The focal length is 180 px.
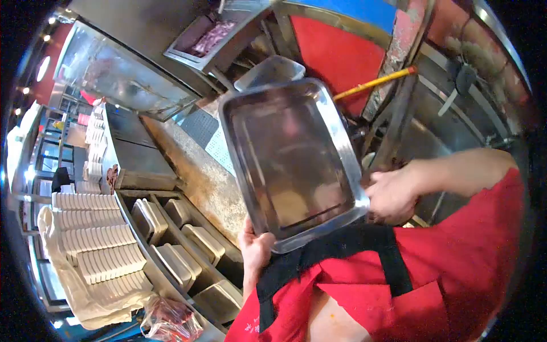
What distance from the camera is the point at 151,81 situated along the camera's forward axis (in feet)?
3.340

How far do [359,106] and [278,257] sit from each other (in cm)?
102.8

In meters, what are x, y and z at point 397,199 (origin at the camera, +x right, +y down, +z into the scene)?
(0.179, 0.044, 0.204)

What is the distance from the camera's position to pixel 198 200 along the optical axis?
4.920ft

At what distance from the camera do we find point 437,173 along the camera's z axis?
18.7cm

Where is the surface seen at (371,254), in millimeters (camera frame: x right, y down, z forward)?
(118, 104, 171)

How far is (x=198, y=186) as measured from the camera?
4.971ft

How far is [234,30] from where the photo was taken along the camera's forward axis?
0.673m

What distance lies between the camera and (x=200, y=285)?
804mm

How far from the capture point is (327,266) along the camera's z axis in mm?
198

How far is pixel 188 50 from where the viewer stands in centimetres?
92.8

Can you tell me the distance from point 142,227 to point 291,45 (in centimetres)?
141.9

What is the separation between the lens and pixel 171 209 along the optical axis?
1262 millimetres

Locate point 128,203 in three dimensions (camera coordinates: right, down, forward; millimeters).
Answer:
(-969, 229, 855)
